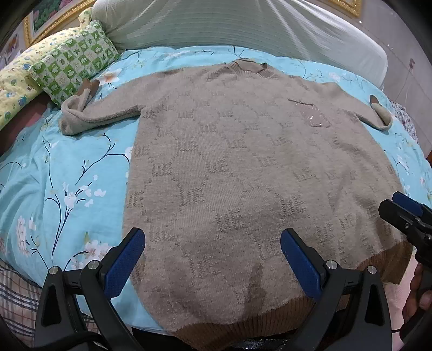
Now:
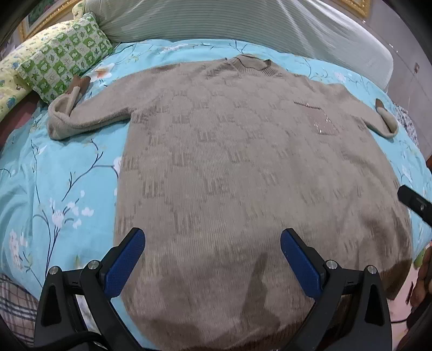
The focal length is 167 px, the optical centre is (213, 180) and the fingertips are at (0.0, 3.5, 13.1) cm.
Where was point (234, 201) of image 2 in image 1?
[233, 178]
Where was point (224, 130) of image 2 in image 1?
[223, 123]
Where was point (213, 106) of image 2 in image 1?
[214, 104]
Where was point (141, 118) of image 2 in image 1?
[150, 113]
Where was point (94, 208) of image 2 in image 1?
[107, 189]
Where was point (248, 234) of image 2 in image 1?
[246, 203]
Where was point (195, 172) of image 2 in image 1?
[198, 156]
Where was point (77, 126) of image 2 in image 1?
[90, 121]
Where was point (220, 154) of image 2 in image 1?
[220, 142]
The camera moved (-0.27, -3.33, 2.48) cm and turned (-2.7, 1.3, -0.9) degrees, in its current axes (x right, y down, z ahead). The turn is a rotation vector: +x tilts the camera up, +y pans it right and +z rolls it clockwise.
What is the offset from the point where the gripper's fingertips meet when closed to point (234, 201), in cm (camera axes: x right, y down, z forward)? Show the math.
In image 1: (233, 178)
Lens distortion: small
Without the rotation = (233, 178) rotated by (2.7, -1.3, 0.9) degrees = (229, 170)
Parallax in y = 170 - 201 = -31 px
Pixels from centre = 170 - 180 = -10 px
Depth = (focal length · move down - pixels from centre · move ahead) / parallax = (167 · (-3.33) - (-10) · 2.48) / (-31) = (-556.11 - (-24.8)) / (-31) = -531.31 / (-31) = 17.1 cm
Right of the camera = (x - centre x) · depth / focal length = (234 - 213) · 17.1 / 167 = 2.2 cm
Down from the camera = (y - centre y) · depth / focal length = (201 - 180) · 17.1 / 167 = 2.2 cm
From the fingertips = (right, down, depth) - fingertips = (2.2, 2.2, 17.1) - (0.0, 3.5, 13.1) = (2.2, -1.3, 4.0) cm
Between the fingers? no
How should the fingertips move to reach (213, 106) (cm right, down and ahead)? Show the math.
In image 1: (214, 104)
Lens distortion: too large to triangulate
Estimated depth ≈ 25.5 cm
Right of the camera ≈ 0.0 cm
Down from the camera ≈ -12.1 cm
From the fingertips = (right, down, depth) - fingertips = (0.0, -12.1, 25.5) - (0.0, 3.5, 13.1) = (0.0, -15.6, 12.4) cm
Between the fingers? no
